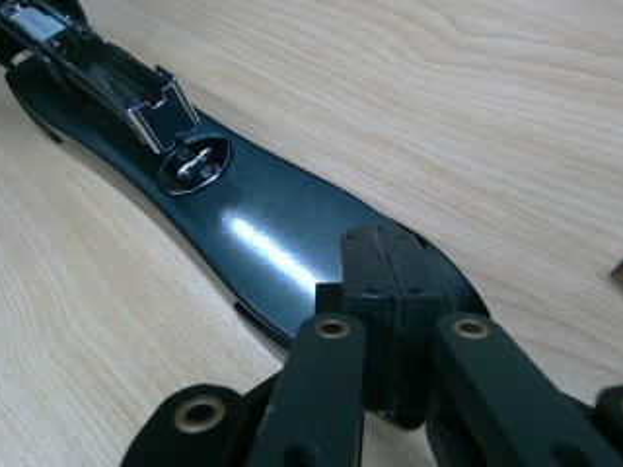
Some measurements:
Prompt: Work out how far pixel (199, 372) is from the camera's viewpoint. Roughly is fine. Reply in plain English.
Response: 5 in from the camera.

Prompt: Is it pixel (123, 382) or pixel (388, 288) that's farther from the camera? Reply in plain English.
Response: Pixel (123, 382) sits farther back.

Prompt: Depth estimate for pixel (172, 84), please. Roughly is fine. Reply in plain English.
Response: Close to 5 in.

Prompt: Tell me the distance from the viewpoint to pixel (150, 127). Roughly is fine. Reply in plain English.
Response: Close to 5 in.

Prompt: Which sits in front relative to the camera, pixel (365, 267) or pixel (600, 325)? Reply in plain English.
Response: The closer one is pixel (365, 267).

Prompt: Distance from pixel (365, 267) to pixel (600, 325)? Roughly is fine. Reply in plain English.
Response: Approximately 3 in.

